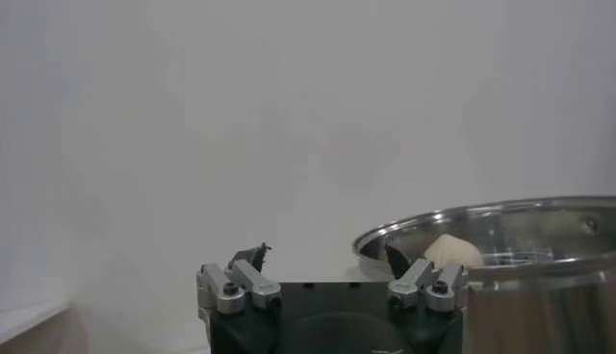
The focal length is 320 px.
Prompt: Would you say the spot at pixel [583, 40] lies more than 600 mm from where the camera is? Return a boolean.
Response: true

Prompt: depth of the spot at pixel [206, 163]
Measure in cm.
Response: I'd say 67.1 cm.

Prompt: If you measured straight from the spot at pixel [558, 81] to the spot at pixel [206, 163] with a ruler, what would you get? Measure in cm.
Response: Around 81.8 cm.

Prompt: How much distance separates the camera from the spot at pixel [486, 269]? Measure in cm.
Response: The camera is 20.9 cm from the spot at pixel [486, 269].

